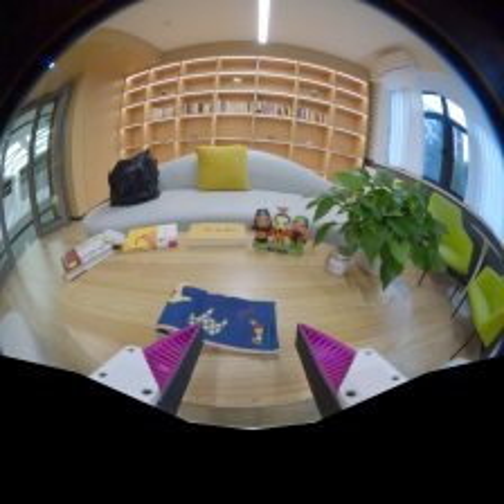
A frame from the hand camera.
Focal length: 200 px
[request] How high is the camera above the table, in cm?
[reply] 34.5 centimetres
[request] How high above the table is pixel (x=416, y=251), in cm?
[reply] 16.3 centimetres
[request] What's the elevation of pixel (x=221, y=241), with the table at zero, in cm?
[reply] 1.7 centimetres
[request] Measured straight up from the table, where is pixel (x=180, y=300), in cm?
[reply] 3.5 centimetres
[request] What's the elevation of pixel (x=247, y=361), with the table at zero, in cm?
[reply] 0.0 centimetres
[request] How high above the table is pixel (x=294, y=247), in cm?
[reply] 1.5 centimetres
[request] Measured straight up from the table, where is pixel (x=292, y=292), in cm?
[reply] 0.0 centimetres
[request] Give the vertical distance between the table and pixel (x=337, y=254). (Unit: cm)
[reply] 6.3 centimetres
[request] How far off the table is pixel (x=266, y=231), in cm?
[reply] 5.5 centimetres
